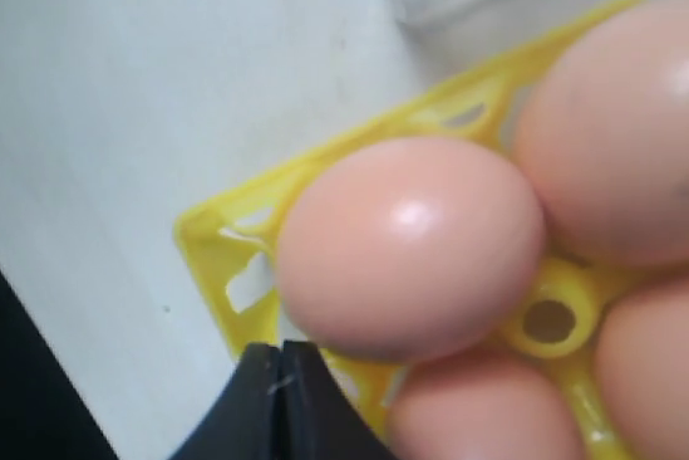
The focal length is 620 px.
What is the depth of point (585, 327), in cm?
12.3
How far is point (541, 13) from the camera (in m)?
0.155
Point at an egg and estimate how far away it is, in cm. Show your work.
Position in the image: (408, 248)
Edge pixels: (276, 249), (541, 249)
Apparent span = 541 - 276 = 265 px
Actual span ≈ 4.9 cm
Distance from the camera = focal length · actual span / apparent span = 620 · 4.9 / 265 = 11.5 cm
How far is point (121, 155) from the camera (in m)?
0.191
